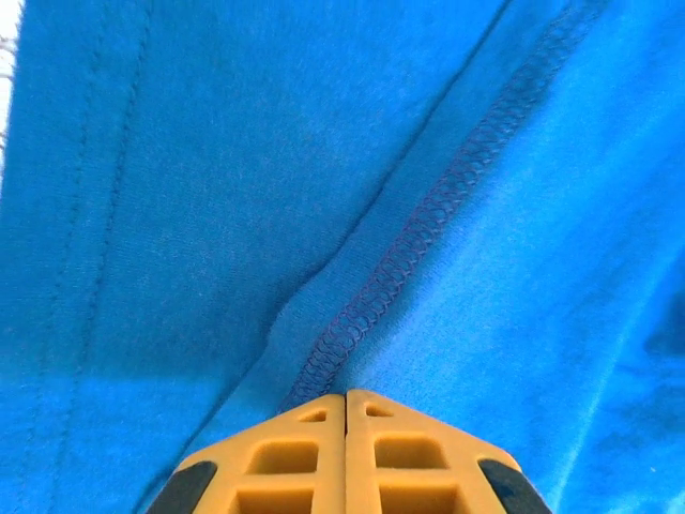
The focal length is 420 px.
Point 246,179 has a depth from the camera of 3 inches.
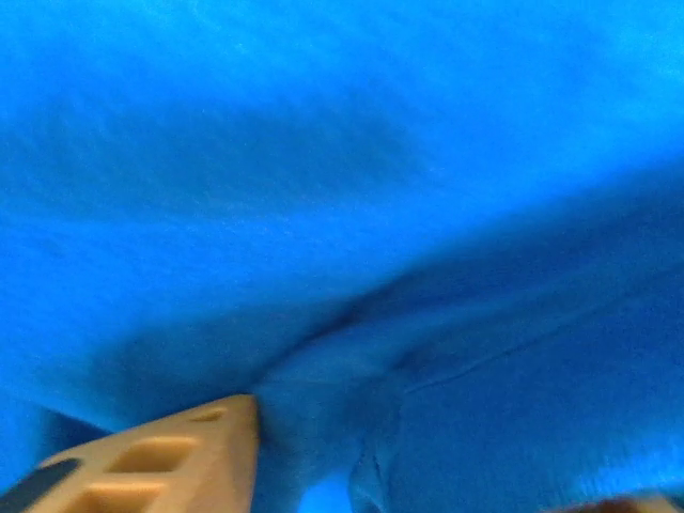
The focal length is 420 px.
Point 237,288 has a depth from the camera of 3 inches.
